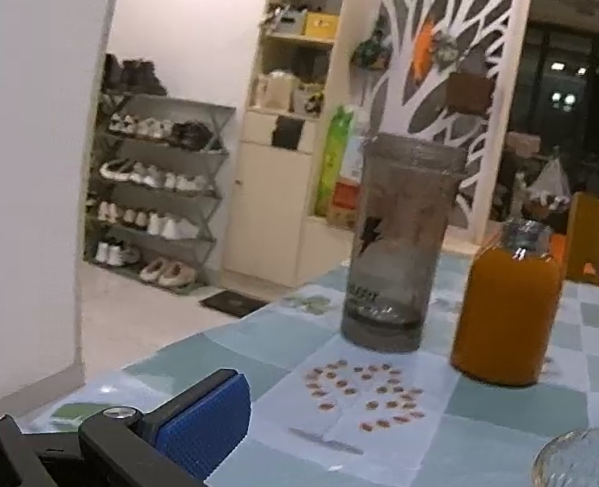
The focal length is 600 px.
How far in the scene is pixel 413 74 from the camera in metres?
3.052

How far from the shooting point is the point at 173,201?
126.03 inches

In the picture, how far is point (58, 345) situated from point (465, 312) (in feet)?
5.640

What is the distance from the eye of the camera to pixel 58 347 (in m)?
1.885

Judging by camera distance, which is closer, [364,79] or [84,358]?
[84,358]

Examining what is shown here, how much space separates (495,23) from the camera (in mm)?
2851

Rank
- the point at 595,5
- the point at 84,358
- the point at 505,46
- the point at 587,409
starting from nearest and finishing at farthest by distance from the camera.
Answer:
1. the point at 587,409
2. the point at 84,358
3. the point at 505,46
4. the point at 595,5

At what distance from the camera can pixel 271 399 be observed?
39.7 centimetres

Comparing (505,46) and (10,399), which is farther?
(505,46)

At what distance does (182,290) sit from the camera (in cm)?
316.3

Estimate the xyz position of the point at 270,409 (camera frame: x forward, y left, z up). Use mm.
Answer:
(385, 21, -107)

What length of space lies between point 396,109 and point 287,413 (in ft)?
9.487

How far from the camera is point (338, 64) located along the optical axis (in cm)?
295.5

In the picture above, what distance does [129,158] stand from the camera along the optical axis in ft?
10.672

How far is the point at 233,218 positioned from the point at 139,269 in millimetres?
613

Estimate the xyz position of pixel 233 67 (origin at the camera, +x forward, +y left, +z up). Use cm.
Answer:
(307.6, 37.4, 91.1)

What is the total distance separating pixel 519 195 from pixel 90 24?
3.401 metres

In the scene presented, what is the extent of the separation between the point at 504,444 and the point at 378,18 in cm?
304.0

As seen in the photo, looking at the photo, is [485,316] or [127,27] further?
[127,27]

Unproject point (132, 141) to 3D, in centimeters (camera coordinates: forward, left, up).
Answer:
(321.4, 94.1, 54.6)

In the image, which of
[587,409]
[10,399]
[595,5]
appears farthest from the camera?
[595,5]

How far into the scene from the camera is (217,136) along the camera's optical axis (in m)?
3.122

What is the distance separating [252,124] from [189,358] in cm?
273.4
